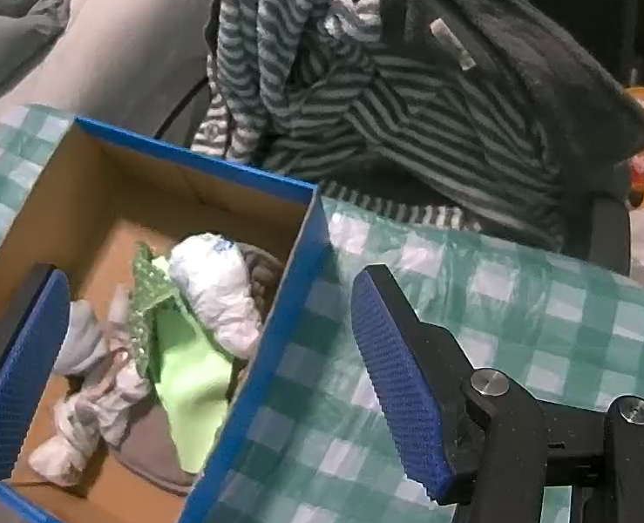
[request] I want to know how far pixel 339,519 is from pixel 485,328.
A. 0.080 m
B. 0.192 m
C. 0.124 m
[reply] B. 0.192 m
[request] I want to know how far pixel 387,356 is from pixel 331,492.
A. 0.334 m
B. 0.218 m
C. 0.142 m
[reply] A. 0.334 m
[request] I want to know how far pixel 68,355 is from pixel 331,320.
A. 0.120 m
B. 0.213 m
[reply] B. 0.213 m
